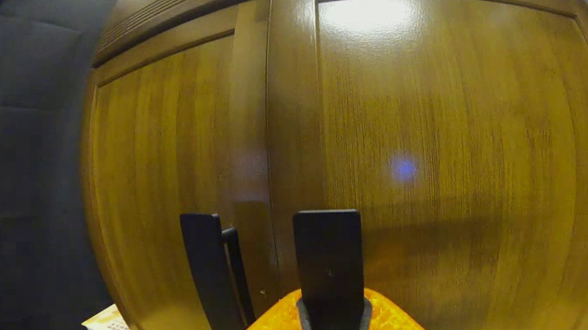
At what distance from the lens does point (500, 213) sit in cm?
11.6

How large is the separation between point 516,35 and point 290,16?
0.154 metres

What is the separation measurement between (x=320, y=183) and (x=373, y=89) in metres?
0.068

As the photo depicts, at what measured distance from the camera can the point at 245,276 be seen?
17.0 cm

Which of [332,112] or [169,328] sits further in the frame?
[169,328]

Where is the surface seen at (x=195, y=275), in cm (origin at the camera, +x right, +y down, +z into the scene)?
(-6.6, 7.8, 14.9)

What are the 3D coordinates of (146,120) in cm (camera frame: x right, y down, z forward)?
(-13.6, -4.6, 21.4)

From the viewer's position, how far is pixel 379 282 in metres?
0.140

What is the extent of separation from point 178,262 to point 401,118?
216mm

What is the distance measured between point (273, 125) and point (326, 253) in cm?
9.1

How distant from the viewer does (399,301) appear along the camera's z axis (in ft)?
0.444

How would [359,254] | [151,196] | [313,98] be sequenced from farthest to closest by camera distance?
[151,196], [313,98], [359,254]

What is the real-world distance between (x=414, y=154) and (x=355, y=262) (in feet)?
0.240

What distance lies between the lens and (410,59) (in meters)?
0.134

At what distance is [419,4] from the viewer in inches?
5.11

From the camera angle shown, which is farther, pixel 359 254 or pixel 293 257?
pixel 293 257

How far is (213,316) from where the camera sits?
0.147 m

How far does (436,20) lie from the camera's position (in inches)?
4.99

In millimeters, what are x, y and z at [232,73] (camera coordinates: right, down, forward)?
(-47, -75, 181)

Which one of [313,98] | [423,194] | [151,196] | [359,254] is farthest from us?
[151,196]

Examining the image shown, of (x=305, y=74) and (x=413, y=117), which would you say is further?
(x=305, y=74)

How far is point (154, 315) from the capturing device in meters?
0.227

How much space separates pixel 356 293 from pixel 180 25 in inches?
10.90
